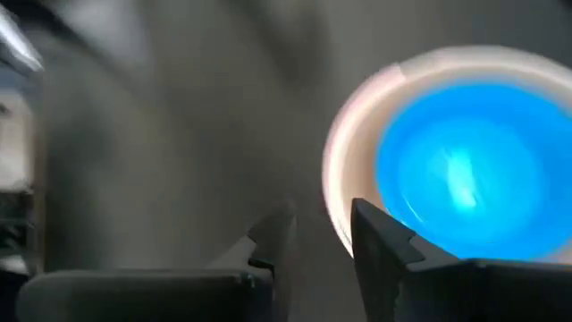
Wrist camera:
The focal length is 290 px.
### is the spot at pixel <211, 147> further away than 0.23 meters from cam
yes

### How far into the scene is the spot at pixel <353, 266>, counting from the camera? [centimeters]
29.5

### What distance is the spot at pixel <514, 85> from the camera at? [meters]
0.207

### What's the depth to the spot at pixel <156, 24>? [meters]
0.474

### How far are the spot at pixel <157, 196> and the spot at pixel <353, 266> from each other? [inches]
10.4

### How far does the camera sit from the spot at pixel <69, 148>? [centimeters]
46.3

